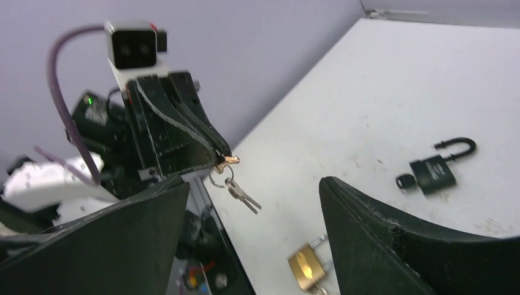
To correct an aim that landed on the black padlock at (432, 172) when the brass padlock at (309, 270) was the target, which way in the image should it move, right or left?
left

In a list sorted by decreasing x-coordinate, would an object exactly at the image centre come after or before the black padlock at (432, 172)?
after

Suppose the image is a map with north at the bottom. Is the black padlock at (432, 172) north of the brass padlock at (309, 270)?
no

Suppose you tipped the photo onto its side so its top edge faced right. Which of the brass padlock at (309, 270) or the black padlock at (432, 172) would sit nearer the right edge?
the black padlock

